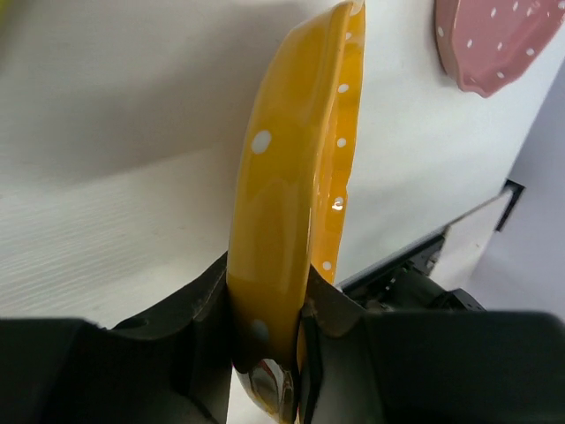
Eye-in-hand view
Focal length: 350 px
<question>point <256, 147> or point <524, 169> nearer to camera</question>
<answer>point <256, 147></answer>
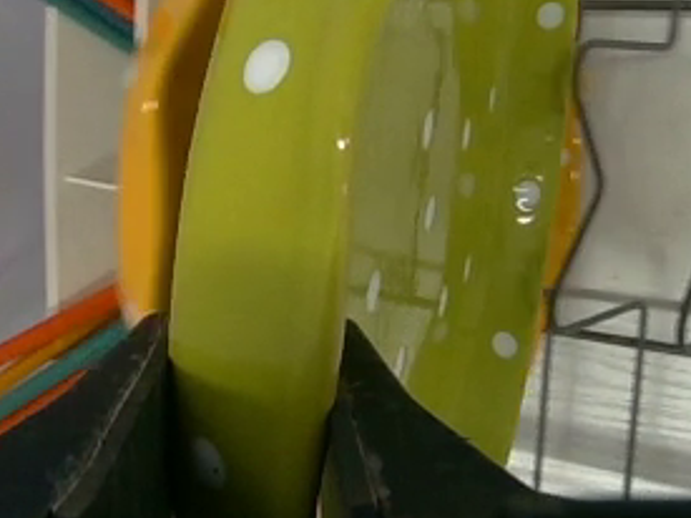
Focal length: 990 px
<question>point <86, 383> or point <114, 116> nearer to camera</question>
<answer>point <86, 383></answer>
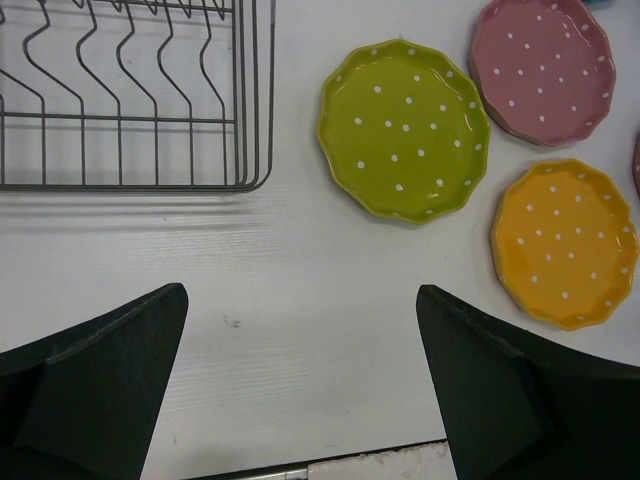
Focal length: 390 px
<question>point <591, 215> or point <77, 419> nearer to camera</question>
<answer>point <77, 419></answer>
